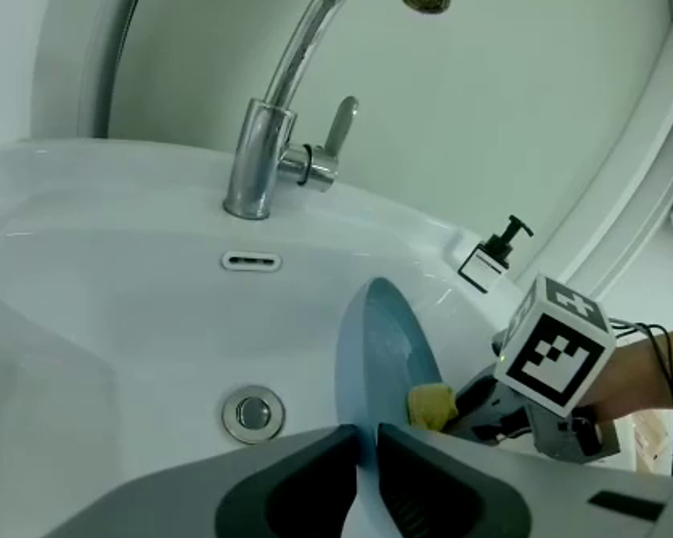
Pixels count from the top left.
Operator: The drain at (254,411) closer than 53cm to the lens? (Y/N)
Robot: Y.
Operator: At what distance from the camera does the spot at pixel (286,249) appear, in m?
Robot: 0.237m.
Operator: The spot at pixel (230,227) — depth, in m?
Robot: 0.220m.
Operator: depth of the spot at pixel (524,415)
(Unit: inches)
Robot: 5.4in.
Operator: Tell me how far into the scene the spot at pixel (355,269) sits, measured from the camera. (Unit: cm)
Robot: 28.3cm.
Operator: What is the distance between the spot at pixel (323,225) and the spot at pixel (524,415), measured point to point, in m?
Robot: 0.281m.
